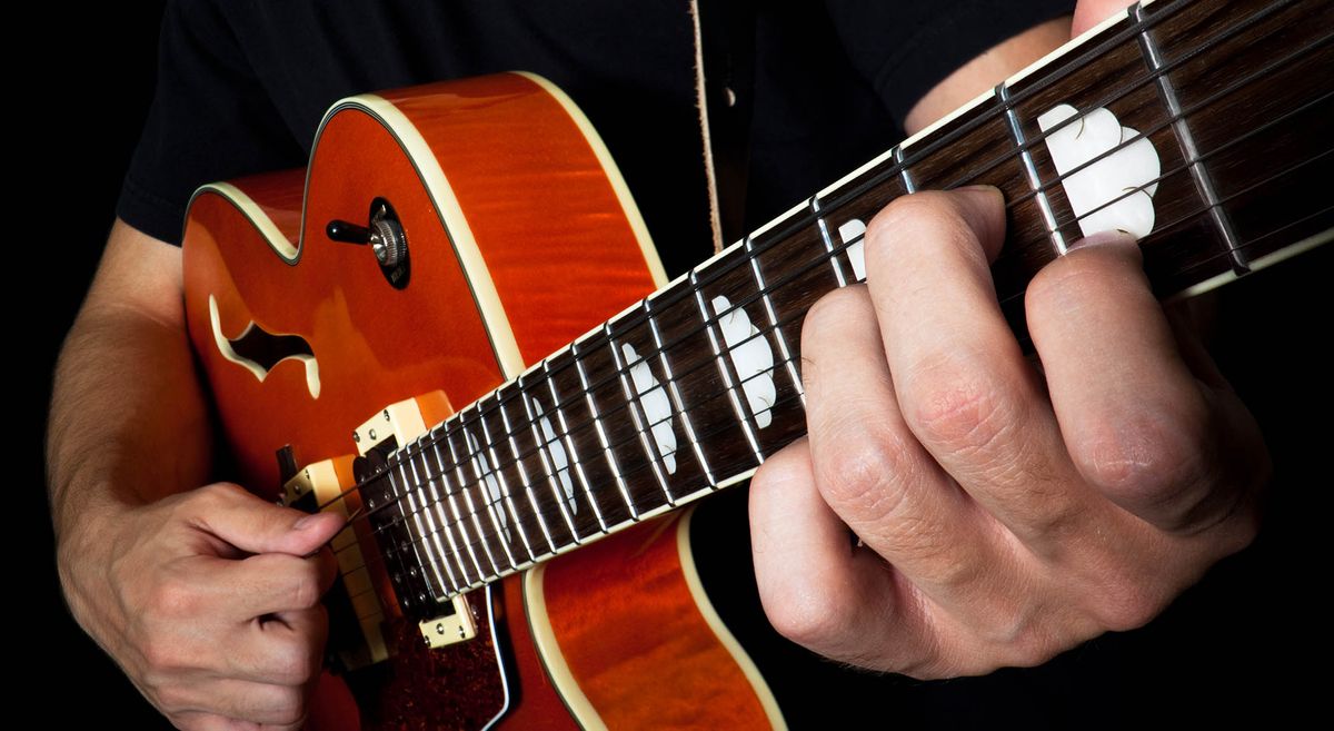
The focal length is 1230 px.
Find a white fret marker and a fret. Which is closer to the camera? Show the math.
White fret marker: at (1103, 169), depth ≈ 22.4 cm
Fret: at (755, 343), depth ≈ 28.5 cm
Comparison: 22.4 < 28.5
Closer to the camera: white fret marker
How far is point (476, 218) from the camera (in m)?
0.386
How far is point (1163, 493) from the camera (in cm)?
22.5
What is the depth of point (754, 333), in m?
0.285
